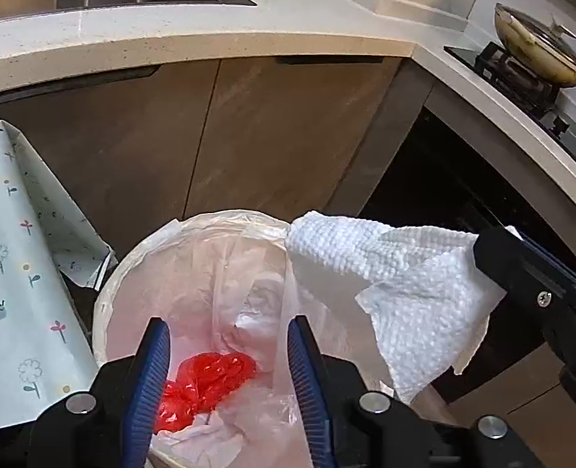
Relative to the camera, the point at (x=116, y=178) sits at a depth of 56.6 centimeters.
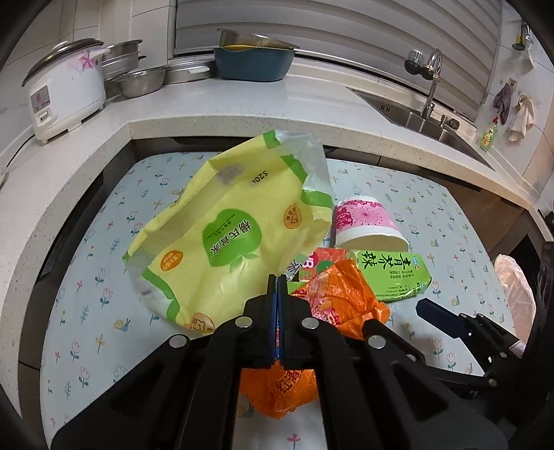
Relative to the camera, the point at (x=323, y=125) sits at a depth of 32.6 centimeters.
